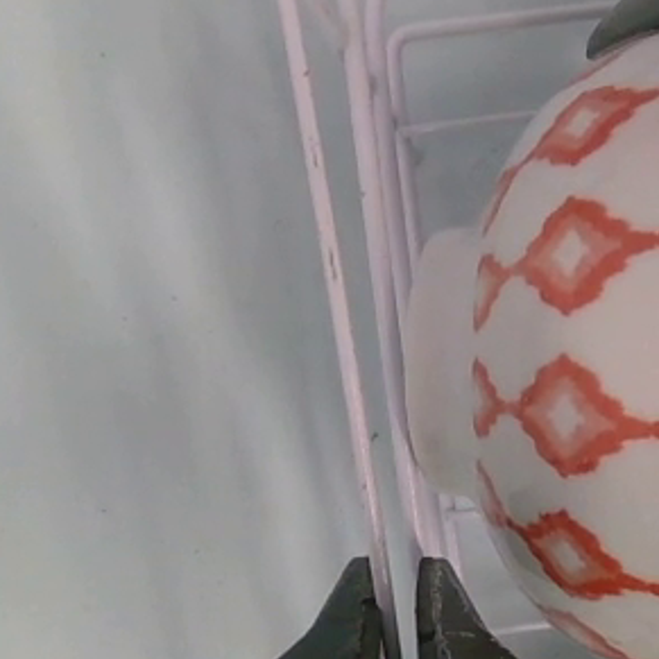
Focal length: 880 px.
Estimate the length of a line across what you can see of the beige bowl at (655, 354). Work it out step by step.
True size ≈ 8.7 cm
Edges: (591, 648), (627, 42)
Size in pixels = sqrt((627 - 591)^2 + (648 - 42)^2) = 607 px
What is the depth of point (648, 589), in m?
0.118
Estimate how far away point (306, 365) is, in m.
0.223
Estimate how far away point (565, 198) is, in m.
0.117
